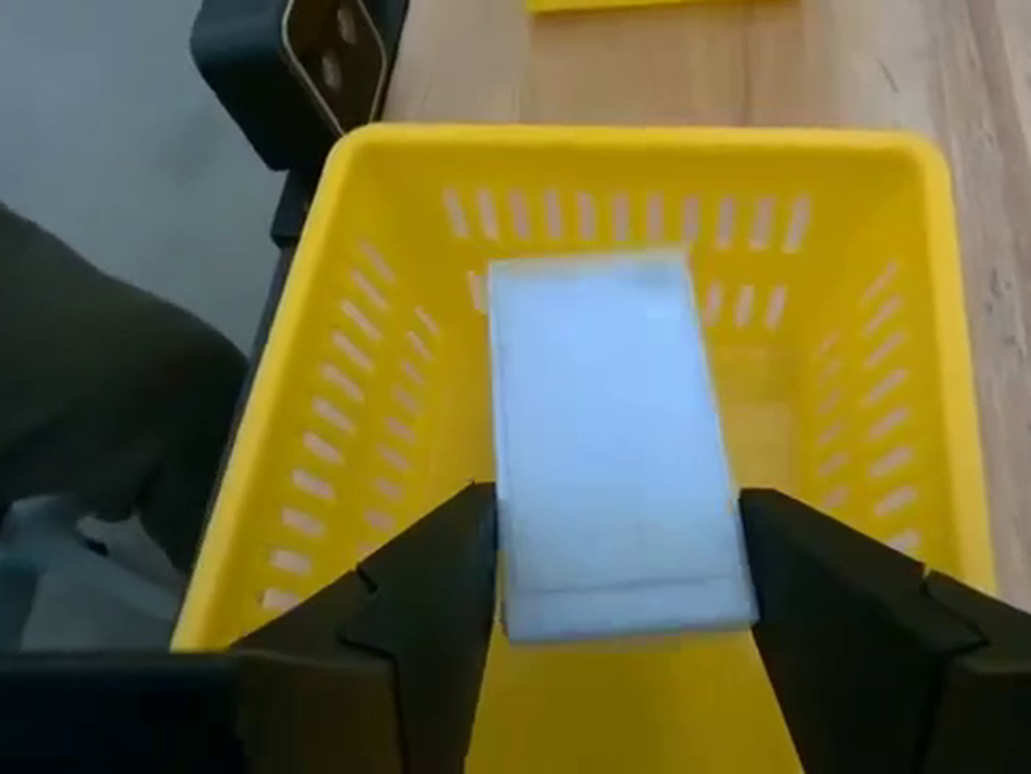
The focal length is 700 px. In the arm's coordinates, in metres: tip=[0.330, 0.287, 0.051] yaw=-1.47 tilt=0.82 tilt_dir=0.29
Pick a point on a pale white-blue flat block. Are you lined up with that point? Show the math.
Pale white-blue flat block: at (608, 439)
Going straight down, the gripper lands at: (615, 512)
Offset right in the picture ≈ 0.001 m
Offset up in the picture ≈ 0.007 m
Picture right, in the arm's axes = (cos(yaw), sin(yaw)) = (cos(-1.47), sin(-1.47)) = (0.101, -0.995)
Picture up, in the arm's axes = (-sin(yaw), cos(yaw)) = (0.995, 0.101)
Move = offset right · picture right + offset up · picture up = 0.001 · (0.101, -0.995) + 0.007 · (0.995, 0.101) = (0.007, 0.000) m
Goal = tip + move = (0.330, 0.287) + (0.007, 0.000) = (0.337, 0.287) m
Length of the move = √(0.007² + 0.000²) = 0.007 m
Lined up (within 0.02 m)? 0.007 < 0.02, so yes
